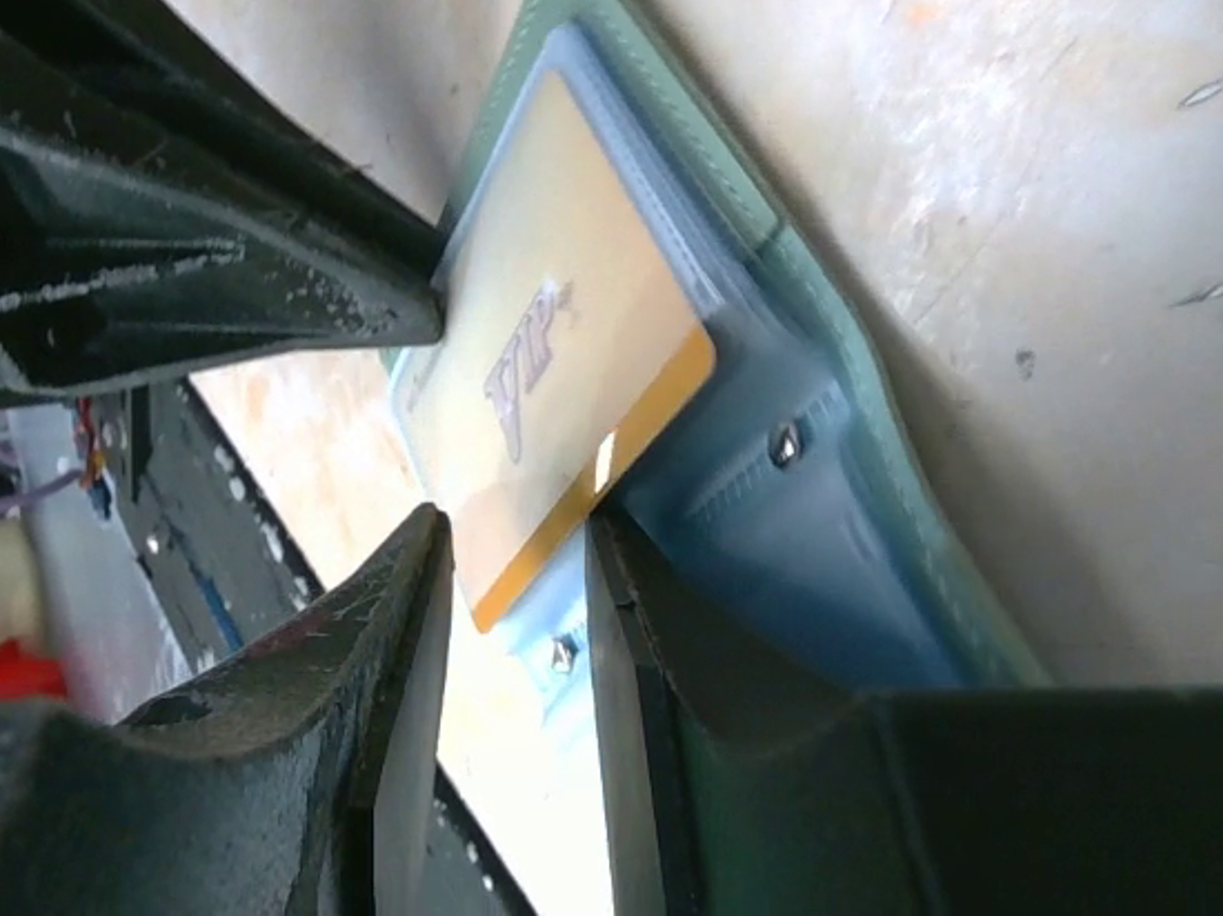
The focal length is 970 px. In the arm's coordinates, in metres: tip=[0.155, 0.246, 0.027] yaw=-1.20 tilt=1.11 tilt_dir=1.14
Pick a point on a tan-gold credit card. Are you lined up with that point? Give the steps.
Tan-gold credit card: at (570, 361)
Where the gripper would land if lowered vertically: (543, 516)
Offset right in the picture ≈ 0.007 m
Offset up in the picture ≈ 0.026 m
Picture right, in the arm's axes = (cos(yaw), sin(yaw)) = (cos(-1.20), sin(-1.20)) = (0.362, -0.932)
Picture up, in the arm's axes = (-sin(yaw), cos(yaw)) = (0.932, 0.362)
Move = offset right × picture right + offset up × picture up = 0.007 × (0.362, -0.932) + 0.026 × (0.932, 0.362) = (0.027, 0.003) m
Goal = tip + move = (0.155, 0.246) + (0.027, 0.003) = (0.182, 0.249) m
Length of the move = √(0.027² + 0.003²) = 0.027 m
Lined up (within 0.02 m)? 0.027 ≥ 0.02, so no
